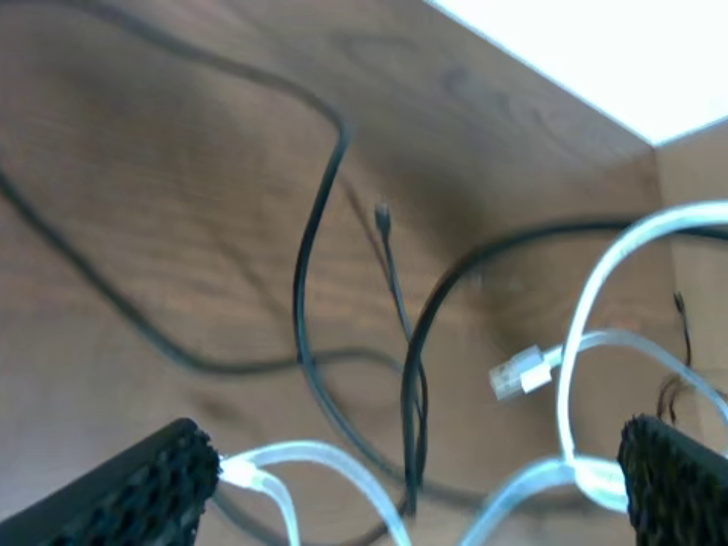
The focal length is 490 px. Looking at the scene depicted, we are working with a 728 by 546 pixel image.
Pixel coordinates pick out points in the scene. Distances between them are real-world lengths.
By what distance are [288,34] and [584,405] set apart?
495mm

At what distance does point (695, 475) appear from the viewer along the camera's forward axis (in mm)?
68

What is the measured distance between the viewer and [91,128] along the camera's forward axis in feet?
0.985

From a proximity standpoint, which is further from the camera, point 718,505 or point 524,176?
point 524,176

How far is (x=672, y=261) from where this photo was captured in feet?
2.652

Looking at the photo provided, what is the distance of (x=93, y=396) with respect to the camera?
0.274 metres

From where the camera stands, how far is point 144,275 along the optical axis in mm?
301

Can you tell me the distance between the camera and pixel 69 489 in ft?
0.231

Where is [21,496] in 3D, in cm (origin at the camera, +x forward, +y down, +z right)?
(25.0, 10.6, -16.1)

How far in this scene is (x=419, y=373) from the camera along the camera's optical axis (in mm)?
412

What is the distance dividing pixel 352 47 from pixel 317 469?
0.349 m

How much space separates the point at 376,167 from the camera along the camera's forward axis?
1.407 ft

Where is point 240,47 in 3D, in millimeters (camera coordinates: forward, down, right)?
(370, -165, -89)

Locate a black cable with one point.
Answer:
(302, 258)

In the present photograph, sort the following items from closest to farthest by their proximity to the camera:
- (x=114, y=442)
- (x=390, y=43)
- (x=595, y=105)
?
1. (x=114, y=442)
2. (x=390, y=43)
3. (x=595, y=105)

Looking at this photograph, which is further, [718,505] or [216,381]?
[216,381]

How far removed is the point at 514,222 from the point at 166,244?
369 mm

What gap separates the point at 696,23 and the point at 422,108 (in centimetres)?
38.8
